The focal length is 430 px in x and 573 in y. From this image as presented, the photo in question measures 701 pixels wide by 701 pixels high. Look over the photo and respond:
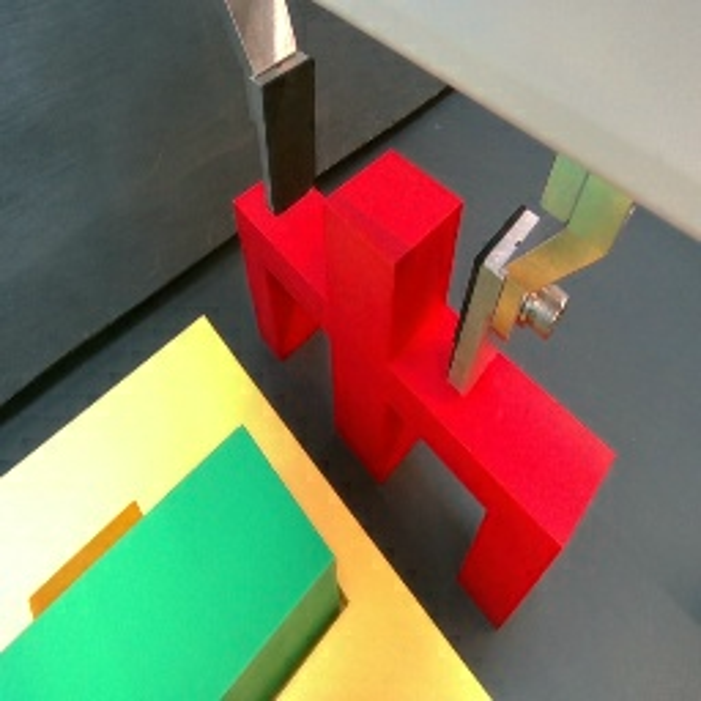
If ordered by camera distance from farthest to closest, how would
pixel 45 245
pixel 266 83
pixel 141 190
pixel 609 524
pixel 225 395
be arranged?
pixel 141 190
pixel 45 245
pixel 609 524
pixel 225 395
pixel 266 83

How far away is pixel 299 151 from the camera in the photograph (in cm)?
14.3

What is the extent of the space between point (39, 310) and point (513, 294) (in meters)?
0.22

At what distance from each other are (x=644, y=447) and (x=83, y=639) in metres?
0.22

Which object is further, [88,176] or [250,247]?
[88,176]

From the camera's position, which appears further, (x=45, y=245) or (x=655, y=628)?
(x=45, y=245)

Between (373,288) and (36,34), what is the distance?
0.691 feet

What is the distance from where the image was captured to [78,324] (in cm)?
22.2

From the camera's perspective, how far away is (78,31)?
0.22 m

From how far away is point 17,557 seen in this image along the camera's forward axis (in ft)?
0.41

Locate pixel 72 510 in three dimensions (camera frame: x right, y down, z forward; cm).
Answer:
(-8.4, 3.7, 13.2)

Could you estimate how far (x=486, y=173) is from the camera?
304 mm

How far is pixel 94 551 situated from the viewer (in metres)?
0.13

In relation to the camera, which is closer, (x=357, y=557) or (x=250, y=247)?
(x=357, y=557)

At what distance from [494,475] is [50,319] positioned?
21.7cm

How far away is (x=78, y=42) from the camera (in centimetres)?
22.1

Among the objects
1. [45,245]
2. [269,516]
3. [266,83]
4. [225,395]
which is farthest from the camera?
[45,245]

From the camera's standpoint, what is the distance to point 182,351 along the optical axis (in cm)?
16.1

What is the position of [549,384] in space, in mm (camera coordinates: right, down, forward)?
(105, 12, 216)

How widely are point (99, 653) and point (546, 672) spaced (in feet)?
0.49

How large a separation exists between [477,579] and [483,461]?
0.175 feet

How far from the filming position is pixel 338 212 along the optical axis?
127 millimetres

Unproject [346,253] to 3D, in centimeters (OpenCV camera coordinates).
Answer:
(0.1, -2.3, 13.1)
